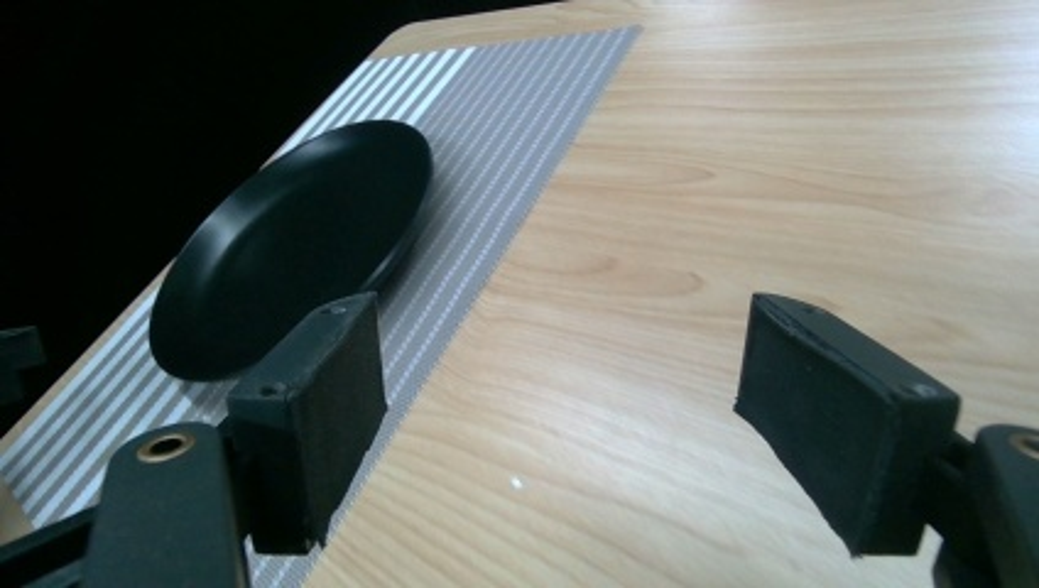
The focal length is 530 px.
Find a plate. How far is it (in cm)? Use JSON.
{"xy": [305, 238], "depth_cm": 36.4}
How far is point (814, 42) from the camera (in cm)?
28.5
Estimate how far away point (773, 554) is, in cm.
15.9
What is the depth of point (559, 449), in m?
0.206
